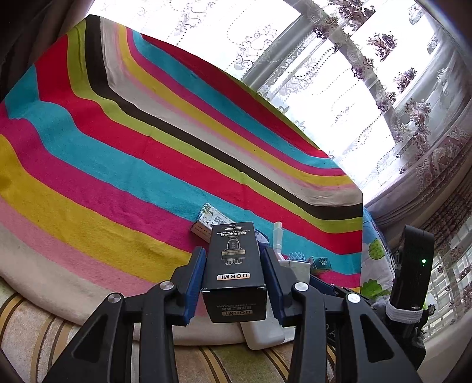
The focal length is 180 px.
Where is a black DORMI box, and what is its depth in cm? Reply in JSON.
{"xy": [233, 287], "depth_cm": 8.9}
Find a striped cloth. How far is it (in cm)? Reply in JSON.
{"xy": [121, 132], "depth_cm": 23.3}
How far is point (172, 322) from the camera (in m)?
0.065
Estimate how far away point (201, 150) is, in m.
0.341
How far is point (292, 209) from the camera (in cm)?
42.3
